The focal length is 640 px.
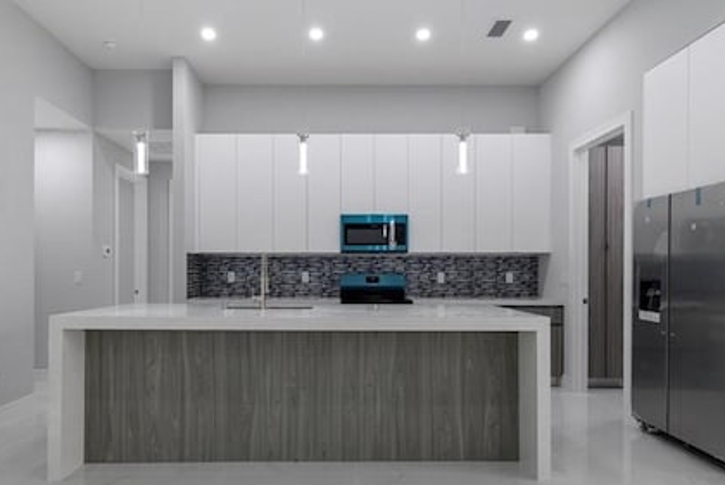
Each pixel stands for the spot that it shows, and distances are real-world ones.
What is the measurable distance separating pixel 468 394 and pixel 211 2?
3.23 meters

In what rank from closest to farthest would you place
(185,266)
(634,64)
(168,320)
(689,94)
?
(168,320) < (689,94) < (634,64) < (185,266)

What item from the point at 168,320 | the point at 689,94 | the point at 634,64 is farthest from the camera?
the point at 634,64

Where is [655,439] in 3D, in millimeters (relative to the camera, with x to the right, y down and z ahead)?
(1893, 1280, 4144)

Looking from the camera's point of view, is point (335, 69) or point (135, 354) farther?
point (335, 69)

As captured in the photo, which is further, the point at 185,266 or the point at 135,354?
the point at 185,266

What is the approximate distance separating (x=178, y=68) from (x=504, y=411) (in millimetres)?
4111

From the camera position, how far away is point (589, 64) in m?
5.42

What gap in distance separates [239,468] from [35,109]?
3365 millimetres

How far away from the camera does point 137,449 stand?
11.4 feet

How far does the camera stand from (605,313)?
5.89 m

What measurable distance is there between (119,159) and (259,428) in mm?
4279

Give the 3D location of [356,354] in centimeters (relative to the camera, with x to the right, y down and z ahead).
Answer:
(-4, 64, 357)

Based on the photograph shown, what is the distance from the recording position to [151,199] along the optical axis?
7794 millimetres

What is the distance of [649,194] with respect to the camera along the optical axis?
434 centimetres

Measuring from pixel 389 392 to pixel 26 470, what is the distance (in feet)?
6.61

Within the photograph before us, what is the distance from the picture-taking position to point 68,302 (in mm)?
5931

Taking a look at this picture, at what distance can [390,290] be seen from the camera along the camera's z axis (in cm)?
603

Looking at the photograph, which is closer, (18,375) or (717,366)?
(717,366)

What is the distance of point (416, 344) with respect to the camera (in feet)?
11.8

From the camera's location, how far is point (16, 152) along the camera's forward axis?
181 inches

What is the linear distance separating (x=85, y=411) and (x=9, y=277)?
5.01ft

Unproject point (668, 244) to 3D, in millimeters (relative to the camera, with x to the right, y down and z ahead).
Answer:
(1852, 17, 3959)
